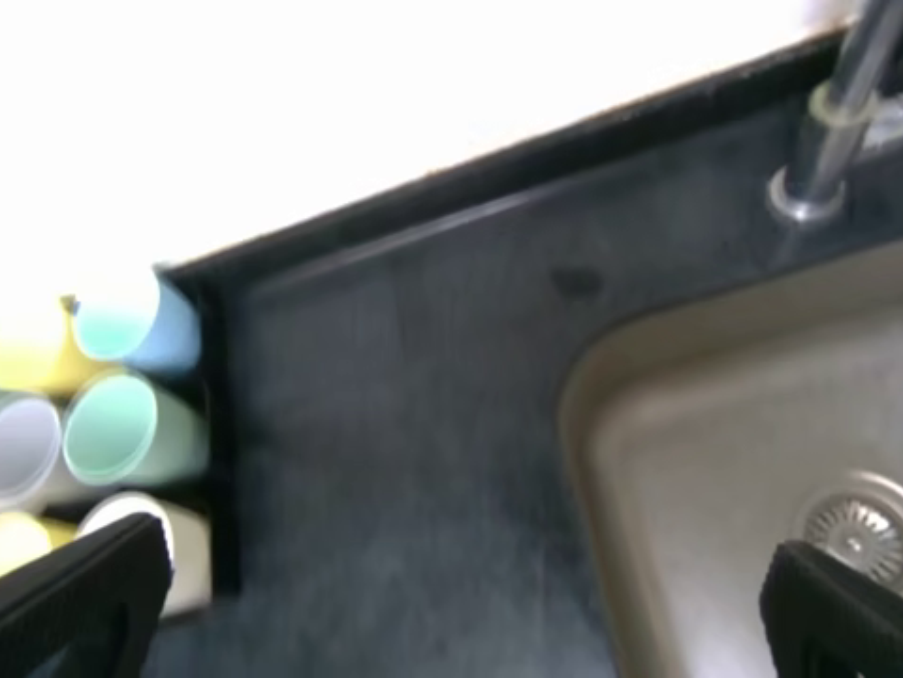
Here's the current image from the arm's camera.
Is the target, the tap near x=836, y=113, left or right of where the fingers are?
right

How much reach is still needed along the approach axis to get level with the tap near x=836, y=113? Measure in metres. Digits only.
0.331

